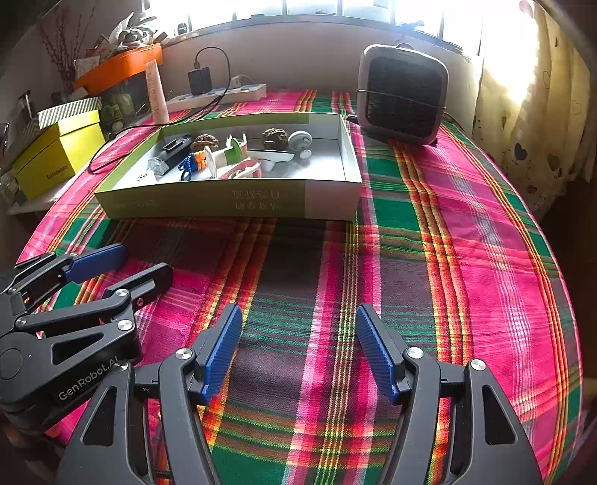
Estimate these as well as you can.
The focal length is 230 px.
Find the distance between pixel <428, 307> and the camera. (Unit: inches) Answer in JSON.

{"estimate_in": 4.8}

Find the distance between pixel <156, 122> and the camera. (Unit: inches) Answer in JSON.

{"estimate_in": 13.6}

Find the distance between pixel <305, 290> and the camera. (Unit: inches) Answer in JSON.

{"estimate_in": 5.3}

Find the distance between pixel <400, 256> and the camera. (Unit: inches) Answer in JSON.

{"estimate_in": 5.8}

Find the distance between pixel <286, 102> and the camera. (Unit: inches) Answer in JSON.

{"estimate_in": 14.9}

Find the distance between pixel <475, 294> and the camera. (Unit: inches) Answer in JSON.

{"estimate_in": 4.9}

